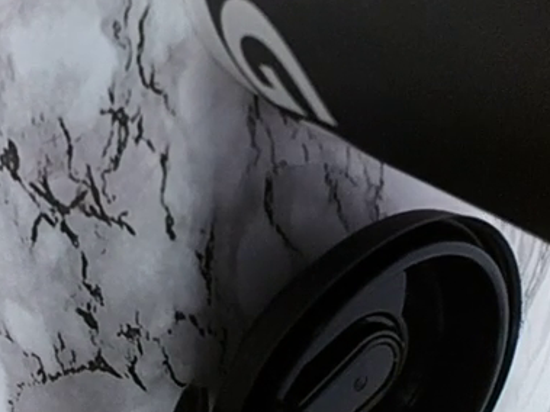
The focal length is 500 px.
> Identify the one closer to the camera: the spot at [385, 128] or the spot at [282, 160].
Looks like the spot at [385, 128].
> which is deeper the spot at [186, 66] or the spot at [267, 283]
I think the spot at [267, 283].
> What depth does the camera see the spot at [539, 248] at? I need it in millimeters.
Depth: 174 mm.
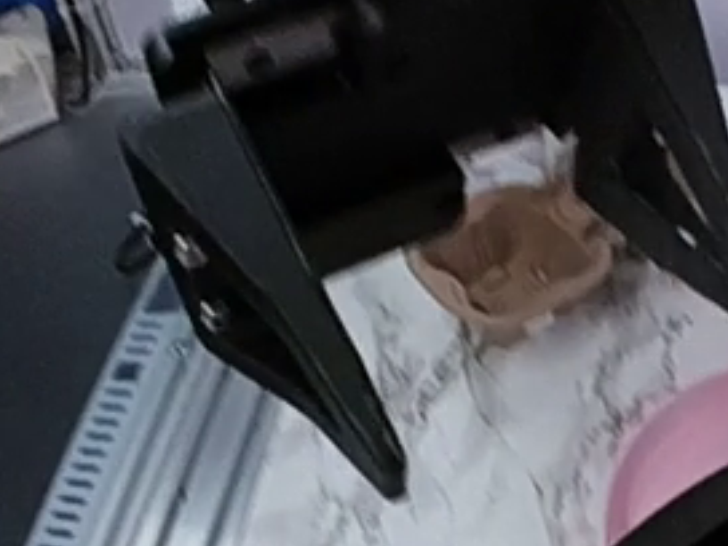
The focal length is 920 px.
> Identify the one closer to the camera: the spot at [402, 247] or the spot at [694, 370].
Looks like the spot at [402, 247].
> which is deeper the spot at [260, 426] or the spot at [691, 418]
I think the spot at [260, 426].
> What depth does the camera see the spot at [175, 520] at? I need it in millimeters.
Depth: 482 mm.
